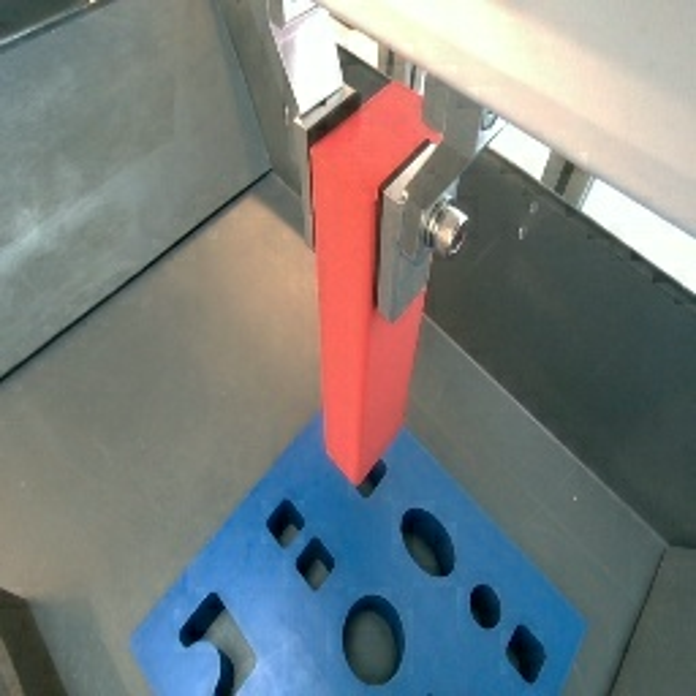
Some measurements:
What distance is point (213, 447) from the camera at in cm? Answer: 40.5 cm.
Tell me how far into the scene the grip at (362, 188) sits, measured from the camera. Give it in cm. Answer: 12.0 cm.
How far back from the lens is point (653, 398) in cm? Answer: 33.9 cm.
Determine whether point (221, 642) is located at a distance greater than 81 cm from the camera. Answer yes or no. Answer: No.
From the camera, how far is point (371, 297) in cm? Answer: 14.5 cm.
